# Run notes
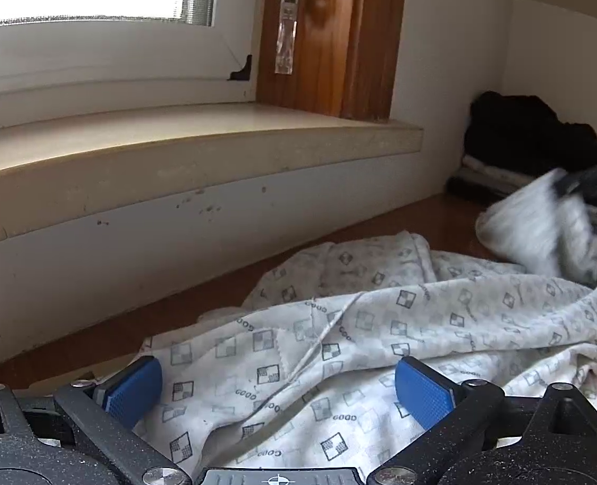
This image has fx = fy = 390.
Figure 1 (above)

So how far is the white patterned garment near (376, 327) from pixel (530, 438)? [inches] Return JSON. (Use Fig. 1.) {"value_in": 4.8}
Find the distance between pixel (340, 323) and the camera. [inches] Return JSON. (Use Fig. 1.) {"value_in": 7.2}
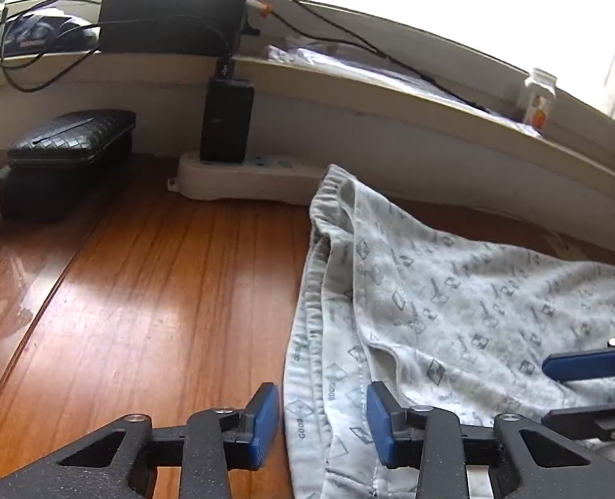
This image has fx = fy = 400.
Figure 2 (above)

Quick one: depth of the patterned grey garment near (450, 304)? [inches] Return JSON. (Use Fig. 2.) {"value_in": 9.3}
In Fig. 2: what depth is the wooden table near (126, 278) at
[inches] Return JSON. {"value_in": 8.9}
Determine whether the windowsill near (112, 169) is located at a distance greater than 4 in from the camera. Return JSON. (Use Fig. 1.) {"value": true}
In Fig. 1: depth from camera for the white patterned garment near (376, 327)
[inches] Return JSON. {"value_in": 7.4}
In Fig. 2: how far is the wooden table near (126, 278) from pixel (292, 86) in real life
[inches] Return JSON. {"value_in": 8.5}
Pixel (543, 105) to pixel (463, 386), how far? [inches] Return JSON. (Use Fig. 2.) {"value_in": 16.3}
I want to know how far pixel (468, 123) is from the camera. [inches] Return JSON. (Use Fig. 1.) {"value_in": 25.1}
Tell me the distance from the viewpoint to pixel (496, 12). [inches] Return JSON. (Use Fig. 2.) {"value_in": 17.3}
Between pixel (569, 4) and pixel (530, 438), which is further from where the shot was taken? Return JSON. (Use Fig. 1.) {"value": "pixel (569, 4)"}
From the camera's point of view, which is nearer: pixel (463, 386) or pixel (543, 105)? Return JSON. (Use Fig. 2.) {"value": "pixel (463, 386)"}
